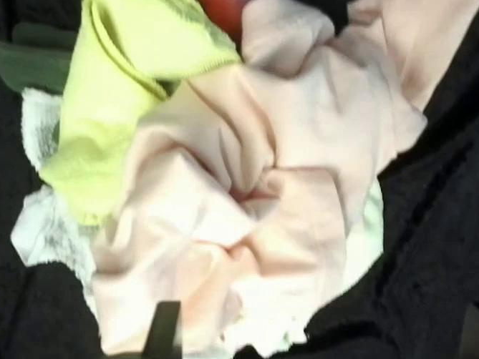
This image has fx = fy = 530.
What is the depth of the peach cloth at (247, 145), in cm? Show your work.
Real span ≈ 13.5 cm
Edges: (163, 103), (363, 203)
Span in pixels = √((363 − 163)² + (203 − 103)²) = 224 px
Distance from the camera = focal length × real span ÷ span in pixels = 530 × 13.5 ÷ 224 = 31.9 cm
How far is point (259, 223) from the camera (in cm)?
30.4
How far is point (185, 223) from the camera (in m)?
0.284
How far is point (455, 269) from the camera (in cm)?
46.5
